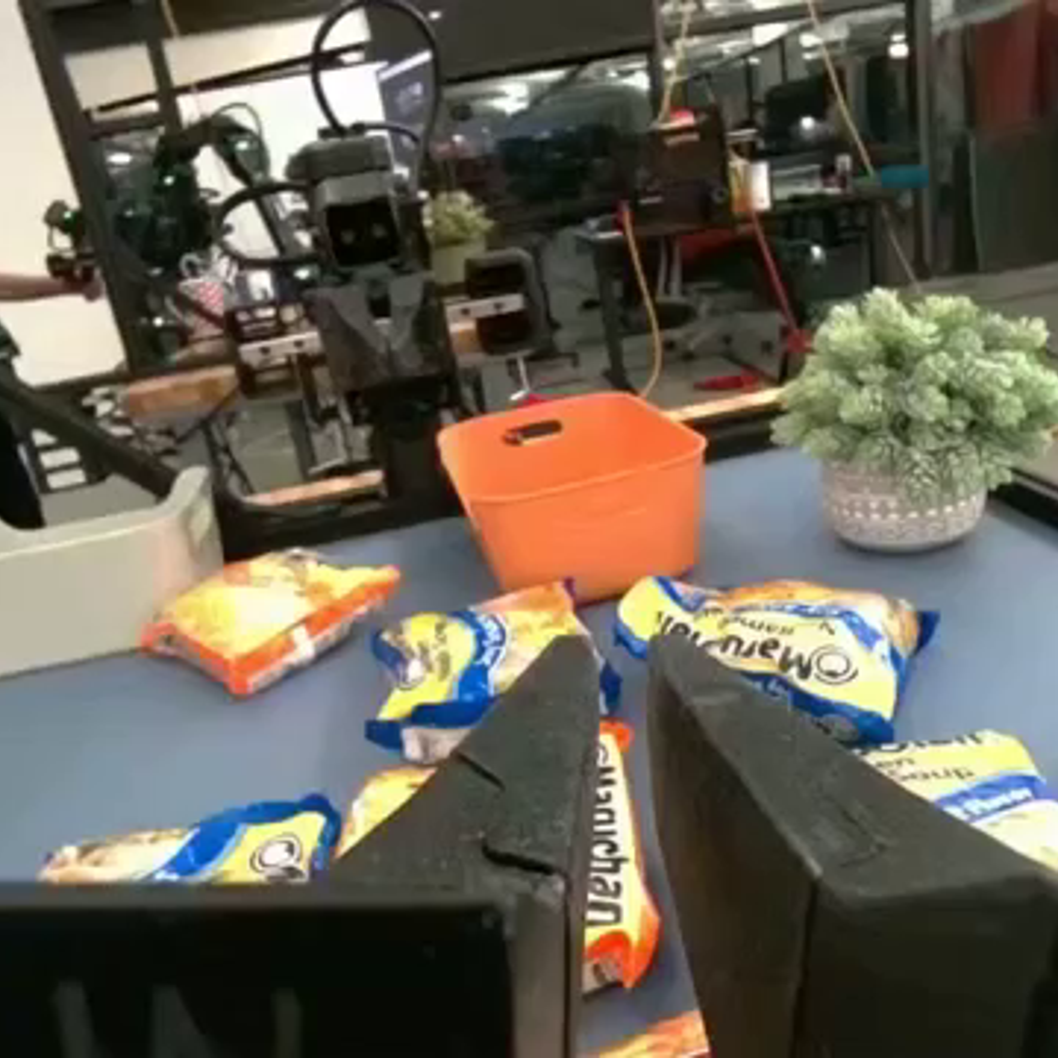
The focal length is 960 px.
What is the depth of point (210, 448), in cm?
175.5
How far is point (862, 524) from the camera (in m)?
0.548
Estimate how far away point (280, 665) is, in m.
0.528
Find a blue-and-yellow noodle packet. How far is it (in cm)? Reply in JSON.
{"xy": [818, 642], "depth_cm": 39.8}
